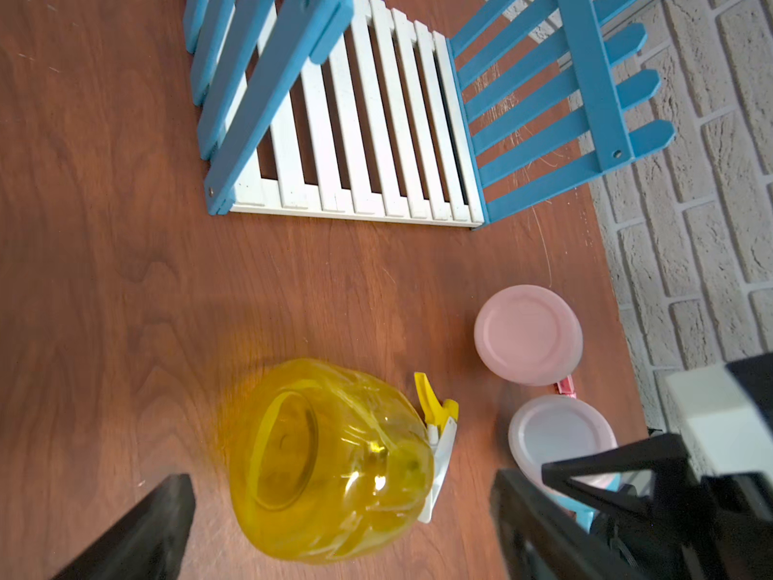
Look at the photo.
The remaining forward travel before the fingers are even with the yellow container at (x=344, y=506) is 2.7 centimetres.
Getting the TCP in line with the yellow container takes 0.0 centimetres left and 5.2 centimetres down.
